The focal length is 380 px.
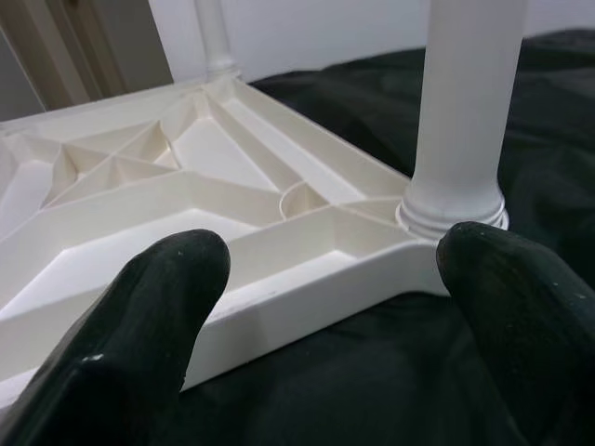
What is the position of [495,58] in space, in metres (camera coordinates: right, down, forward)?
(0.074, -0.062, 0.142)

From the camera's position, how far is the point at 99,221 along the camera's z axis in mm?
253

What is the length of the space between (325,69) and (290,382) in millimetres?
506

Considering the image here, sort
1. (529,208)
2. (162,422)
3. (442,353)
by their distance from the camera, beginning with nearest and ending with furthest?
(162,422)
(442,353)
(529,208)

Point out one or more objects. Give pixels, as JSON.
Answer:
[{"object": "near-corner leg", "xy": [462, 111]}]

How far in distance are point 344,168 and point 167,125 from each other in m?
0.231

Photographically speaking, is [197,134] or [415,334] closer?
[415,334]

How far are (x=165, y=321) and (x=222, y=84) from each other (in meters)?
0.486

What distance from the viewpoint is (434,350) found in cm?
16.2

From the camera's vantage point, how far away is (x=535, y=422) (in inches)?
2.60

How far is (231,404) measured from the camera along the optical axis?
154 millimetres

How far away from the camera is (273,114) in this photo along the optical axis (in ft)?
1.311

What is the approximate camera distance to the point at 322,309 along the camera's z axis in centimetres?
17.3

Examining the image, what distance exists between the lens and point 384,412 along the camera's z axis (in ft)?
0.467

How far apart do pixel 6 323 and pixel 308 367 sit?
123 millimetres

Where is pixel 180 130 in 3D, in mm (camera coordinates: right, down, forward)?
(-134, -103, 424)

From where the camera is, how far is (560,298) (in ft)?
0.202

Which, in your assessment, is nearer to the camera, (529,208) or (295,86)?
(529,208)
